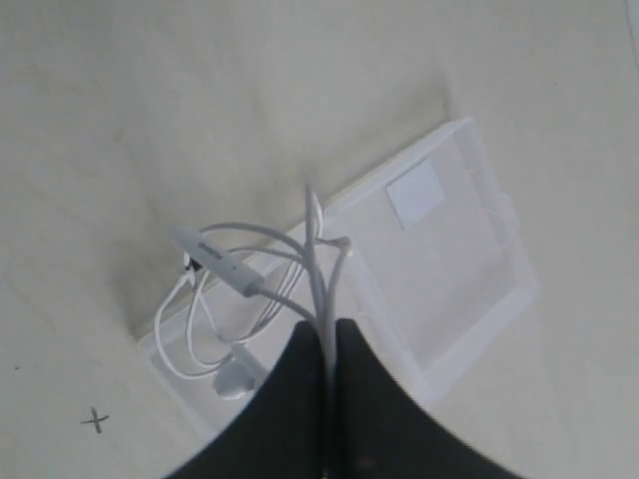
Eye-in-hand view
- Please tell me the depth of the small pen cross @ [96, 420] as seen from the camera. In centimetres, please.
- 18.3 centimetres
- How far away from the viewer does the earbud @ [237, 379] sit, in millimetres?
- 200 millimetres
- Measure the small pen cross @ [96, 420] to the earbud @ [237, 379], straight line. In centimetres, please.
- 5.2 centimetres
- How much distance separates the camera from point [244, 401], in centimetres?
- 20.7 centimetres
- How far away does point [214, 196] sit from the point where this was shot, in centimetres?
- 19.9 centimetres
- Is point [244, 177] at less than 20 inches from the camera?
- yes
